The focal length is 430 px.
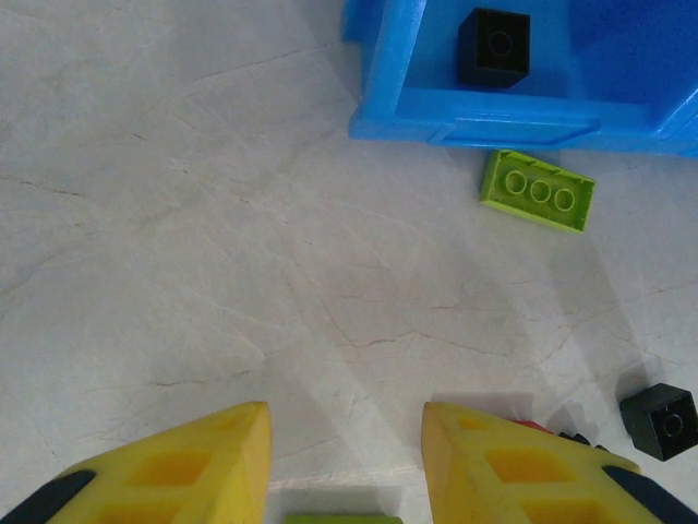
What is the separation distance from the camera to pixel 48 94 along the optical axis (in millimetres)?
202

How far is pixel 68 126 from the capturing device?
0.204 m

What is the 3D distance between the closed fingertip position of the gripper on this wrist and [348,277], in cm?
14.0

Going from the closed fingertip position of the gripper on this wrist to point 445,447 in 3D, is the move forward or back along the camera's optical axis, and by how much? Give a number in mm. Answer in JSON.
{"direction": "back", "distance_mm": 18}

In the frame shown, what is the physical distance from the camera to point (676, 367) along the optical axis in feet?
0.892

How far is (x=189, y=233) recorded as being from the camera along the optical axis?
214 mm

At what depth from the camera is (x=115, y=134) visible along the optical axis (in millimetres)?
208

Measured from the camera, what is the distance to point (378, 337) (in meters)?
0.234

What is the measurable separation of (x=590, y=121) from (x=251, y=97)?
165 mm

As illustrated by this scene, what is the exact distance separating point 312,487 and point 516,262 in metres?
0.169

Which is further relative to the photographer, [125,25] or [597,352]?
[597,352]

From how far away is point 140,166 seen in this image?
0.210m

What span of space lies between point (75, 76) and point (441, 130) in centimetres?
17.6

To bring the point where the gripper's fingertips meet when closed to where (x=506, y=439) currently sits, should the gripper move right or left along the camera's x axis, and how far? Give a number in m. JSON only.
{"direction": "right", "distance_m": 0.027}

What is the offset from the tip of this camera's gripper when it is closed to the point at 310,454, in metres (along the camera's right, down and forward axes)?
(-0.018, 0.066, 0.134)

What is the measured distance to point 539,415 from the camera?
9.96 inches

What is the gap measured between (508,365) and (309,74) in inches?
7.77

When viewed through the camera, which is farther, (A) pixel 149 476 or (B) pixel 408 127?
(B) pixel 408 127

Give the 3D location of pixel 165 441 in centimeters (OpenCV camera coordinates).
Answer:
(-3.0, 3.0, 7.2)

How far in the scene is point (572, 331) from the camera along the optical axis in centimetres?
25.7

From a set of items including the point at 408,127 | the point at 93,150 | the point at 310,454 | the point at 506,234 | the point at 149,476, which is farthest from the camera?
the point at 506,234

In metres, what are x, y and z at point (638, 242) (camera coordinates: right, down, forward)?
(0.186, -0.013, 0.266)

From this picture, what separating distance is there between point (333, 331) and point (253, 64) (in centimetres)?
14.5

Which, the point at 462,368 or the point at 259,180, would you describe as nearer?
the point at 259,180

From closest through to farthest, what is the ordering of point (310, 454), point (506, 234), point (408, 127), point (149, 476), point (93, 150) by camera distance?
1. point (149, 476)
2. point (408, 127)
3. point (93, 150)
4. point (310, 454)
5. point (506, 234)

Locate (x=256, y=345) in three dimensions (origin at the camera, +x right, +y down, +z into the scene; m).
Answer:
(-0.044, 0.042, 0.221)

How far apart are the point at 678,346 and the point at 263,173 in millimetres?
280
